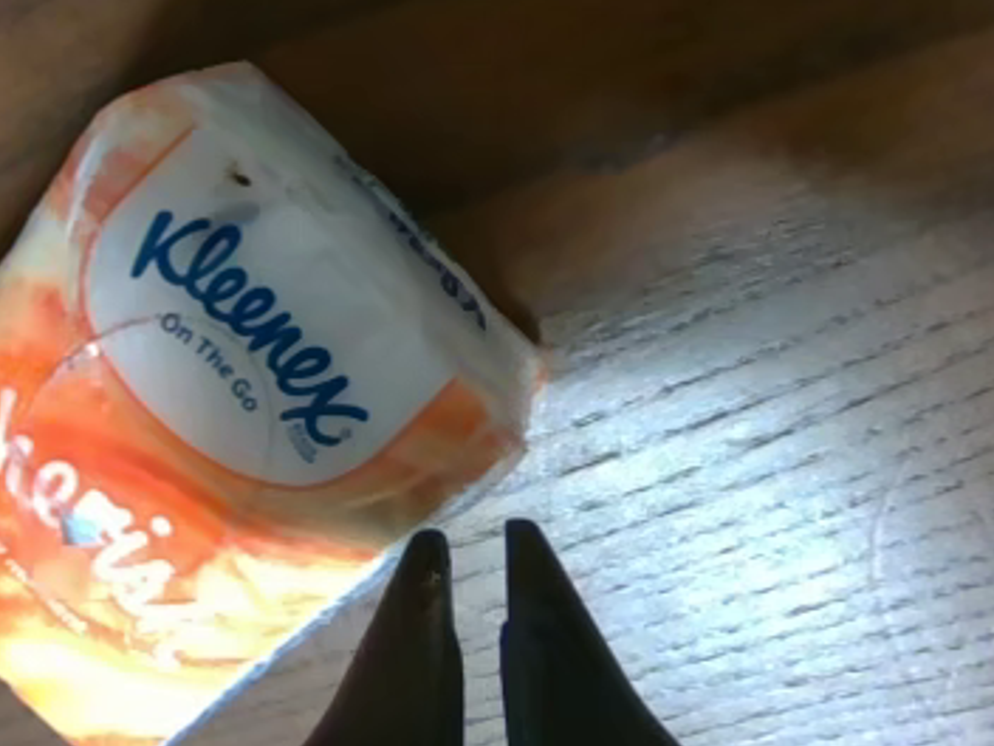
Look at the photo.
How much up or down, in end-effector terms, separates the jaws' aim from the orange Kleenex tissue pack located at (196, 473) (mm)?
up by 14

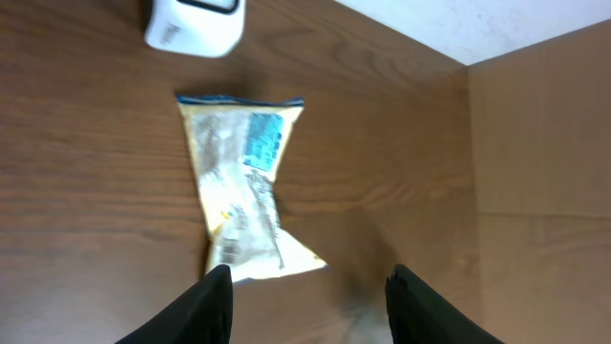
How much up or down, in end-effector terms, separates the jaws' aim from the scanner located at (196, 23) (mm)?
up by 71

